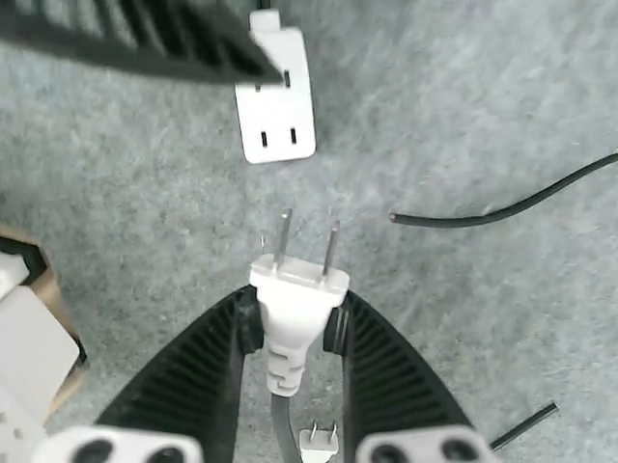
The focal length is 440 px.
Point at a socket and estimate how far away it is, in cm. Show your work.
Pixel: (276, 120)
Edge pixels: (235, 89), (309, 80)
Apparent size = √((309 - 235)² + (89 - 80)²) = 75 px
True size ≈ 3.2 cm
Distance from the camera = focal length · true size / apparent size = 440 · 3.2 / 75 = 18.8 cm
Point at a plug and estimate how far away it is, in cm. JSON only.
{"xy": [290, 293], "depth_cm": 12.0}
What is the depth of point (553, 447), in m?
0.331
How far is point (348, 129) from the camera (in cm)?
21.2
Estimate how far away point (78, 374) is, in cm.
23.8
